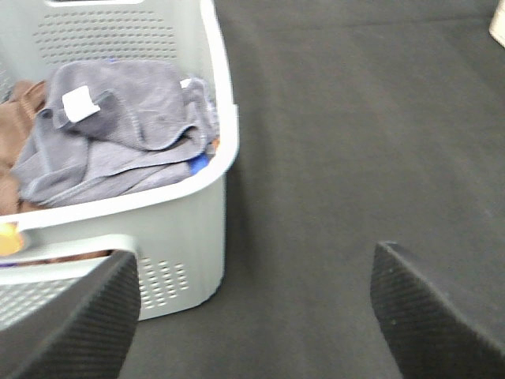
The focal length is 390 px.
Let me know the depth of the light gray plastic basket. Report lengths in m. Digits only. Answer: 0.247
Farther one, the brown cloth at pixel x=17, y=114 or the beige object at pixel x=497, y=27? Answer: beige object
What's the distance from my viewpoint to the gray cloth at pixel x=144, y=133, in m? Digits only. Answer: 0.408
